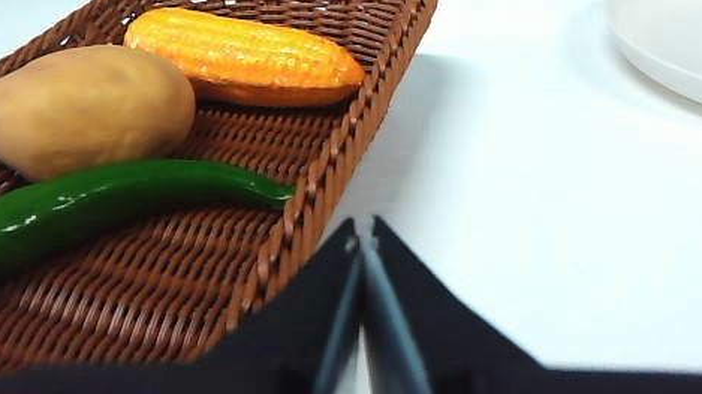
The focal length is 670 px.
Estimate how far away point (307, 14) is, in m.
0.40
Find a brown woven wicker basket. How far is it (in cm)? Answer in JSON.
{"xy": [169, 282], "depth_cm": 25.6}
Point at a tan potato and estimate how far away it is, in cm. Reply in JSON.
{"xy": [84, 107], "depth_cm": 27.6}
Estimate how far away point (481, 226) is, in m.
0.29
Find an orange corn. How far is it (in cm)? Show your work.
Pixel: (237, 60)
Edge pixels: (236, 102), (250, 21)
Apparent span = √((250 − 236)² + (102 − 21)²) = 82 px
Real span ≈ 4.4 cm
Distance = focal length × real span / apparent span = 670 × 4.4 / 82 = 36.0 cm
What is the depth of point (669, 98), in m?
0.37
